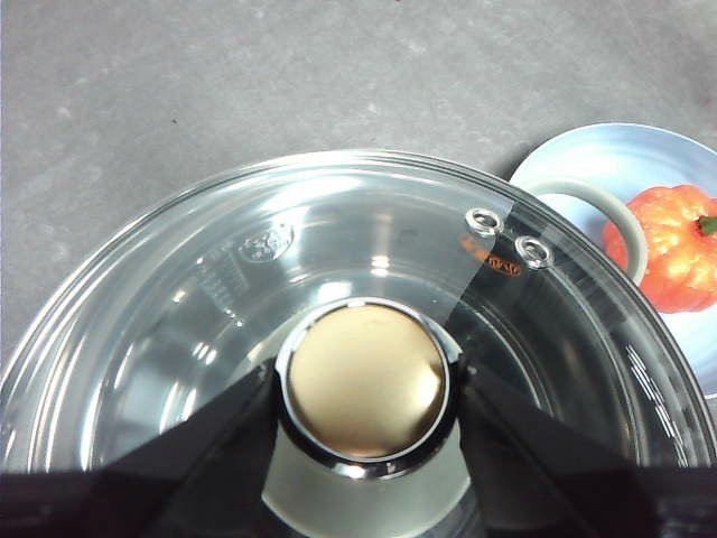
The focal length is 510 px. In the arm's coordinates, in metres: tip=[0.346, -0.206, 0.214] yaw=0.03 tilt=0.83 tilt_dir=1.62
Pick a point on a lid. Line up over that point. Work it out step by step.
Lid: at (258, 258)
Where the gripper would land: (366, 372)
Gap right in the image ≈ -0.046 m
Gap up in the image ≈ 0.064 m
Image right, in the arm's axes = (cos(yaw), sin(yaw)) = (cos(0.03), sin(0.03)) = (1.000, 0.030)
Image up, in the arm's axes = (-sin(yaw), cos(yaw)) = (-0.030, 1.000)
Move = gap right × image right + gap up × image up = -0.046 × (1.000, 0.030) + 0.064 × (-0.030, 1.000) = (-0.048, 0.063) m
Goal = tip + move = (0.346, -0.206) + (-0.048, 0.063) = (0.298, -0.143) m
Distance to move = √((-0.048)² + 0.063²) = 0.079 m
Lined up before the move (within 0.02 m)? 0.079 ≥ 0.02, so no
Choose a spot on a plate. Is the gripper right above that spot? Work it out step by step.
Plate: at (629, 157)
Where the gripper would land: (366, 372)
Gap right in the image ≈ 0.197 m
Gap up in the image ≈ 0.217 m
Image right, in the arm's axes = (cos(yaw), sin(yaw)) = (cos(0.03), sin(0.03)) = (1.000, 0.030)
Image up, in the arm's axes = (-sin(yaw), cos(yaw)) = (-0.030, 1.000)
Move = gap right × image right + gap up × image up = 0.197 × (1.000, 0.030) + 0.217 × (-0.030, 1.000) = (0.190, 0.223) m
Goal = tip + move = (0.346, -0.206) + (0.190, 0.223) = (0.536, 0.017) m
Distance to move = √(0.190² + 0.223²) = 0.293 m
Lined up (within 0.02 m)? 0.293 ≥ 0.02, so no
